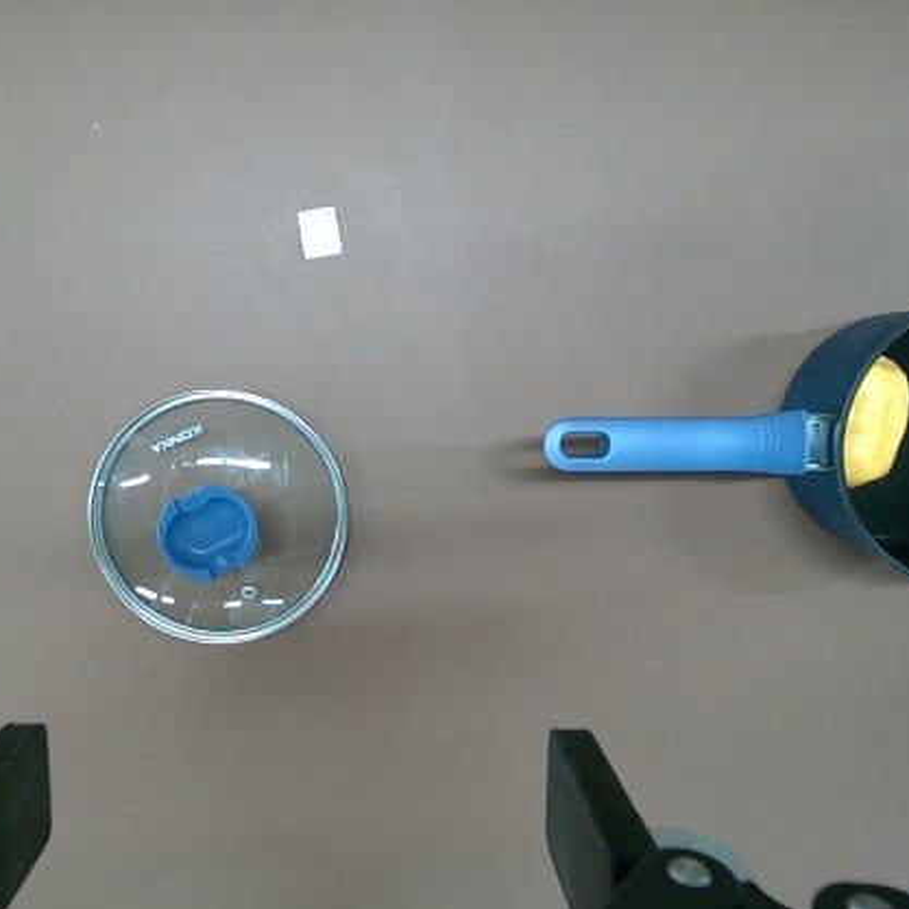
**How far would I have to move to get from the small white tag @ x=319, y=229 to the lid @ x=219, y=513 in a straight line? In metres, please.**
0.194 m

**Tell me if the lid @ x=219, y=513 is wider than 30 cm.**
nope

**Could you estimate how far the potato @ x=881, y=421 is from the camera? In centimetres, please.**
51.7 cm

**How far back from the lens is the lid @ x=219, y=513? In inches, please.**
20.3 in

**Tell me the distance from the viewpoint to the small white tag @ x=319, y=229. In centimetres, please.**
55.2 cm

